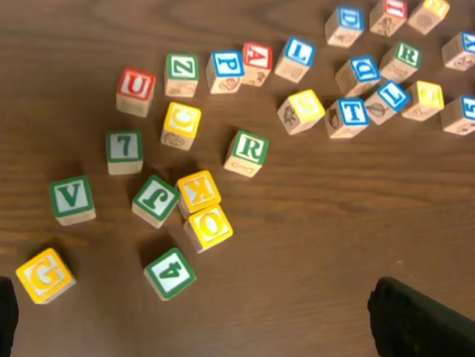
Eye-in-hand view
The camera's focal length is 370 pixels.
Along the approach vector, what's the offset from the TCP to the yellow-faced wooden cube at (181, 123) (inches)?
10
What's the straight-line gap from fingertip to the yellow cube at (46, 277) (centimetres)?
21
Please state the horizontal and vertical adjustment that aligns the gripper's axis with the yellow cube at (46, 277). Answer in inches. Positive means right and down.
(-4, 5)
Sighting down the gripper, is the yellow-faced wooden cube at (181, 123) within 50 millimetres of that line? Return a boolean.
true
